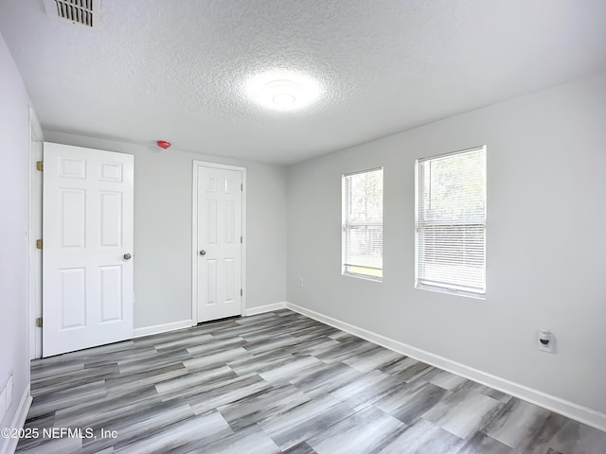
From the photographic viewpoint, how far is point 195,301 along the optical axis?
13.1ft

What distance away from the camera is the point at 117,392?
2.38 metres

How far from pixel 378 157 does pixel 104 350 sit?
368 cm

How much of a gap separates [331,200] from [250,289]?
1.83 meters

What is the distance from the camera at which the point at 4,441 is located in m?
1.57

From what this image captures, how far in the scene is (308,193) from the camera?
4.43 m

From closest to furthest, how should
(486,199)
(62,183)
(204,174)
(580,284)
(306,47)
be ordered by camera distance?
1. (306,47)
2. (580,284)
3. (486,199)
4. (62,183)
5. (204,174)

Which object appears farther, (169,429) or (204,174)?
(204,174)

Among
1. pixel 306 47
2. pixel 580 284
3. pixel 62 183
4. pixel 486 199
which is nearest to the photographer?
pixel 306 47

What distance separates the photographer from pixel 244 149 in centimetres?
387

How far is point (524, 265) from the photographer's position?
2268mm

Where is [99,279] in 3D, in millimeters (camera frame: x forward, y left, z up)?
(3283, 2261, -585)

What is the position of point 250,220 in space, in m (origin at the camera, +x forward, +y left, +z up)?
(4.50, 0.80, 0.09)

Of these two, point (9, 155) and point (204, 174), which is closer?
point (9, 155)

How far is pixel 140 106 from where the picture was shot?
2.47 metres

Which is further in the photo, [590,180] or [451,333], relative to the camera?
[451,333]

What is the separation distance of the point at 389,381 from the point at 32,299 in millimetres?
3528

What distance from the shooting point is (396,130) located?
10.2 feet

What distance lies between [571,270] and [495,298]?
54 centimetres

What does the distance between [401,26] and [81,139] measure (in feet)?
11.4

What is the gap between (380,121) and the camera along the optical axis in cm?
283

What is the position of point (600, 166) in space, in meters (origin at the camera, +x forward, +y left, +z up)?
(1.93, -1.95, 0.39)

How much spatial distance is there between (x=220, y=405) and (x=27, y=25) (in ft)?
8.45
